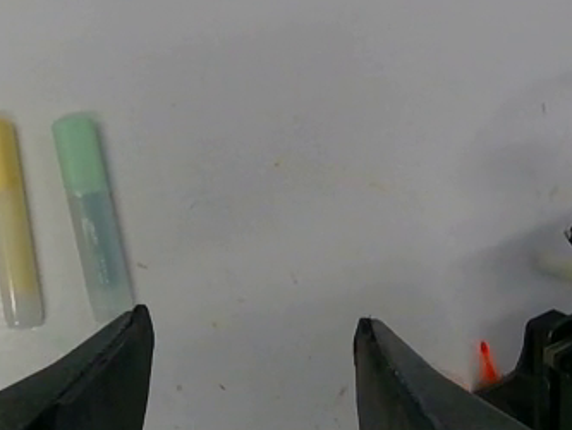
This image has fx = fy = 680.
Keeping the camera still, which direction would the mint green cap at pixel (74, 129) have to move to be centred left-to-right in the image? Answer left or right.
right

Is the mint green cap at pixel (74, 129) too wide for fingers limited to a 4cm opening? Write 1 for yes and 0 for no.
0

